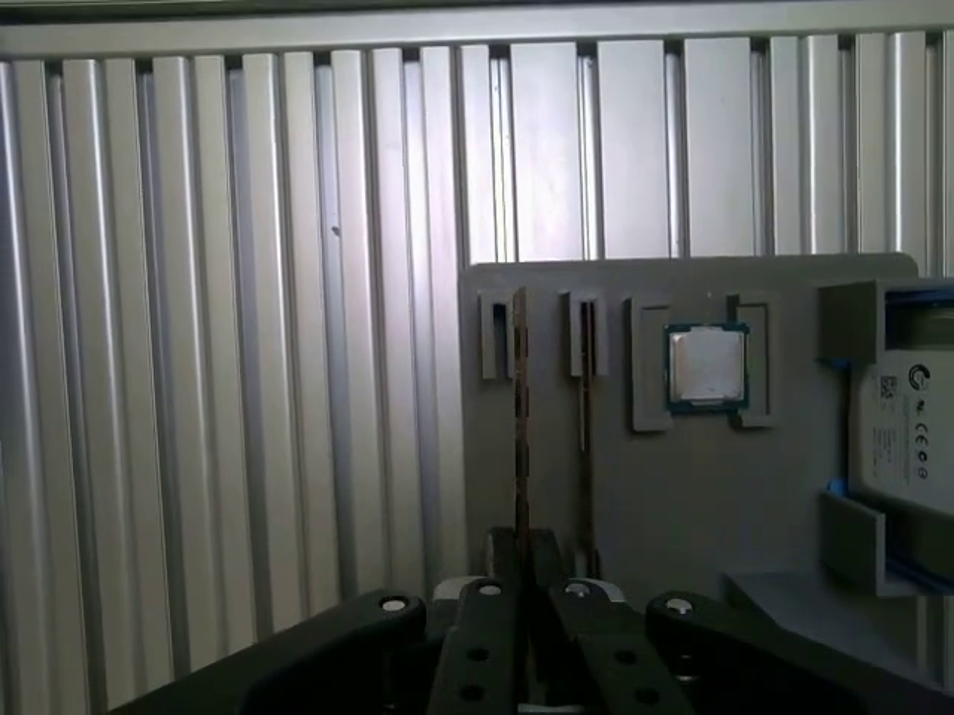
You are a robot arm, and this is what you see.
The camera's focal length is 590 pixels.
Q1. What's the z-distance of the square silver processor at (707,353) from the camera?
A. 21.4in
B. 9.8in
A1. B

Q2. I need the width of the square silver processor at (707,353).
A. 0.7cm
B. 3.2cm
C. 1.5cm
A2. B

